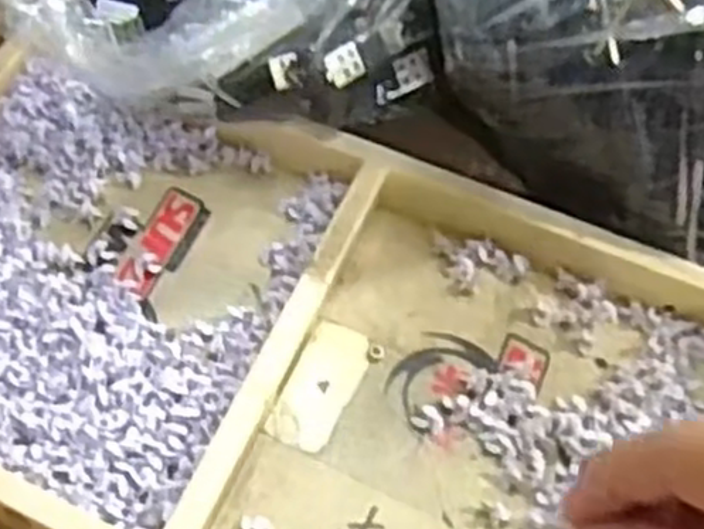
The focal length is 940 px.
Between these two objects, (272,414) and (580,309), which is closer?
(272,414)

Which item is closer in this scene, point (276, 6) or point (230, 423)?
point (230, 423)

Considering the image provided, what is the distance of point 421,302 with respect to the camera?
0.369 m

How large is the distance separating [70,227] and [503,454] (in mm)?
178

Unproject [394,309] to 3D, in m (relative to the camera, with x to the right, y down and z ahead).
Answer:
(0.013, 0.017, 0.365)

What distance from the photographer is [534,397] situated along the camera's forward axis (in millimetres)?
350

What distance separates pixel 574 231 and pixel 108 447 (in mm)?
189

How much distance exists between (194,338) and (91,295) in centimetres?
4.2

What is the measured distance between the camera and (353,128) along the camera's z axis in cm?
39.0

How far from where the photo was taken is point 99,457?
0.977 feet

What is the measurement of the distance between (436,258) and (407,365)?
0.050 m

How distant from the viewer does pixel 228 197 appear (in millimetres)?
381

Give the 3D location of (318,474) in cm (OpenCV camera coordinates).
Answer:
(-1.3, 7.1, 31.8)

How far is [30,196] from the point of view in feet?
1.171

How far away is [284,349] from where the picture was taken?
0.325 meters

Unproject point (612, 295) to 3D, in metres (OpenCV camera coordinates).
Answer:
(0.092, 0.013, 0.383)

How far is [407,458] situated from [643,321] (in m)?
0.107

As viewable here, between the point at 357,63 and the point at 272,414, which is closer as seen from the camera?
the point at 272,414

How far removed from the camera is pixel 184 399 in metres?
0.317

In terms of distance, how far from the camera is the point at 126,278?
34.6 centimetres

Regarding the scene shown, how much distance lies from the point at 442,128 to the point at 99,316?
0.175 m
